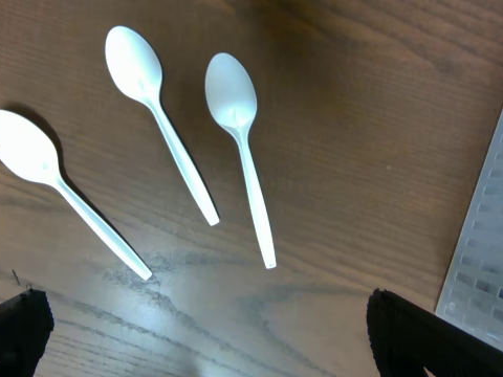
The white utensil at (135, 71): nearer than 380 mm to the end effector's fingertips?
Yep.
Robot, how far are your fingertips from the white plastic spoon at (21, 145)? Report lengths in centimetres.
22.2
